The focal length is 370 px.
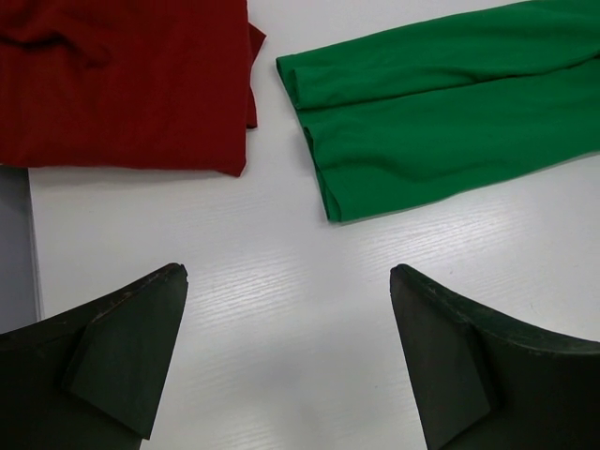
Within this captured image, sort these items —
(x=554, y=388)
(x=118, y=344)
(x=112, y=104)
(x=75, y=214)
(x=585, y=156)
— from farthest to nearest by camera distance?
(x=585, y=156) > (x=75, y=214) > (x=112, y=104) > (x=118, y=344) > (x=554, y=388)

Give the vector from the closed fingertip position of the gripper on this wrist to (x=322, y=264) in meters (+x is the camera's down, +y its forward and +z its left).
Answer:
(0.015, 0.187, -0.024)

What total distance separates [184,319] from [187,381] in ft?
0.167

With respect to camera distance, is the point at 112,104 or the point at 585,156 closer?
the point at 112,104

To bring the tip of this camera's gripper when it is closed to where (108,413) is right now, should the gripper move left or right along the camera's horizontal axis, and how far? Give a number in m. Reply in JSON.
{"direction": "left", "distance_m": 0.042}

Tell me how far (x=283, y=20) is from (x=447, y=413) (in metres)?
0.417

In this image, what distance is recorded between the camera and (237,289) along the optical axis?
1.070 feet

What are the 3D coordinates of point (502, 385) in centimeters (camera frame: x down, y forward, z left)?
(2.9, 6.8, -3.8)

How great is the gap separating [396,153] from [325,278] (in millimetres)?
136

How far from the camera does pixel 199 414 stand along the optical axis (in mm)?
299

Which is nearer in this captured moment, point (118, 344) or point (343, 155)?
point (118, 344)

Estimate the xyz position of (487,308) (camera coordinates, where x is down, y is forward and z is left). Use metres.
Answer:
(0.021, 0.095, -0.048)

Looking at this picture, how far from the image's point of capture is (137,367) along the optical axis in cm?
10.6

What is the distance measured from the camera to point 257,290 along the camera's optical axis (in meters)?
0.327

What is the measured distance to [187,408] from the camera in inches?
11.80

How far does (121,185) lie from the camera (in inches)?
13.44

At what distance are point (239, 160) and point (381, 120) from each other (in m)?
0.147

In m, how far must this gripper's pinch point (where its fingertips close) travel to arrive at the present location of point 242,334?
0.189

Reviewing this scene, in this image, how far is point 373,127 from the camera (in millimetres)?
361

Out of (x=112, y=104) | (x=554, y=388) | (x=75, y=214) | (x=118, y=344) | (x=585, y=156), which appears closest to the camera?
(x=554, y=388)

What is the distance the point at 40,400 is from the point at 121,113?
0.283 m

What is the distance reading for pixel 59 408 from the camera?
0.237ft

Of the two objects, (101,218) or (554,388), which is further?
(101,218)

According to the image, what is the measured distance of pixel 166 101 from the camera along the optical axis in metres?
0.307

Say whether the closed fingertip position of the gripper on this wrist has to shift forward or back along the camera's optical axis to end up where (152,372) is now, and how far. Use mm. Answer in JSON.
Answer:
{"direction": "back", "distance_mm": 33}

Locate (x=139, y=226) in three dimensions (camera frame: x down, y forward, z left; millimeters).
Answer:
(-4, 333, 149)

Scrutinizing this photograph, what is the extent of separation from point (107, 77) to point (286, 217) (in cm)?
19.1
